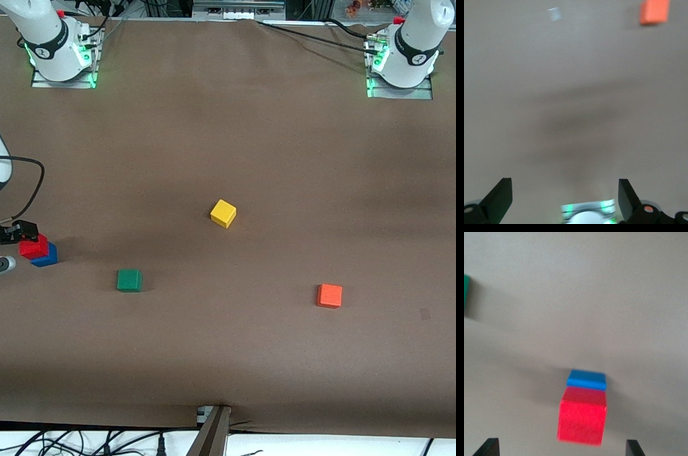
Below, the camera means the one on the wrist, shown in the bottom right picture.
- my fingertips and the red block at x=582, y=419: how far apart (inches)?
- Around 2.7 in to the red block at x=582, y=419.
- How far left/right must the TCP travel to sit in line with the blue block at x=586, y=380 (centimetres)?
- It's 2.2 cm to the right.
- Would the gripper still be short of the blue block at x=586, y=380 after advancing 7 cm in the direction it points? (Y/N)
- Y
